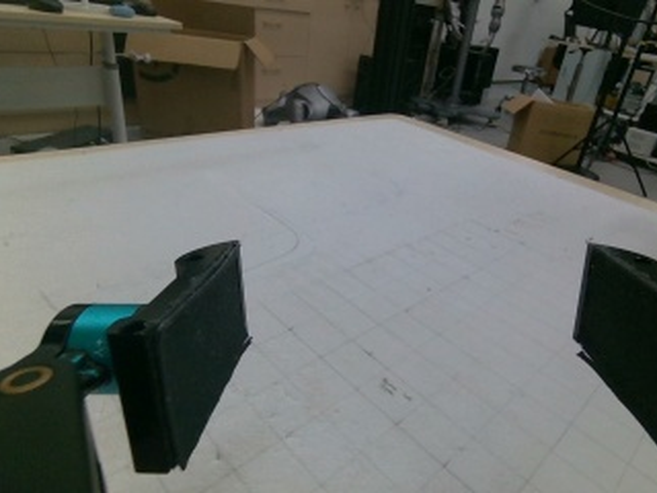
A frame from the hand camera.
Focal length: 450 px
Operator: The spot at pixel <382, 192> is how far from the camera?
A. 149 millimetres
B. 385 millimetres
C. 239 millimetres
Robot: B. 385 millimetres
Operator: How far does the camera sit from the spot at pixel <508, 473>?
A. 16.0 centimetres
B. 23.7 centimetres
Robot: A. 16.0 centimetres
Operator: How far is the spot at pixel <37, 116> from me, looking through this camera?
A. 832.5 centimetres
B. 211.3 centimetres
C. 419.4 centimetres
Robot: B. 211.3 centimetres
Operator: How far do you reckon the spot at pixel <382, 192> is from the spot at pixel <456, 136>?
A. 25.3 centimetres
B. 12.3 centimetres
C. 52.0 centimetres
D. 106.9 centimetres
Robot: A. 25.3 centimetres
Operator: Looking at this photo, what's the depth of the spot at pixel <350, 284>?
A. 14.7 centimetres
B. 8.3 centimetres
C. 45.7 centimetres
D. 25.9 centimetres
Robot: D. 25.9 centimetres
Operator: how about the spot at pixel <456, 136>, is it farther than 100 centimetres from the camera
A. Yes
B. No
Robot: B. No
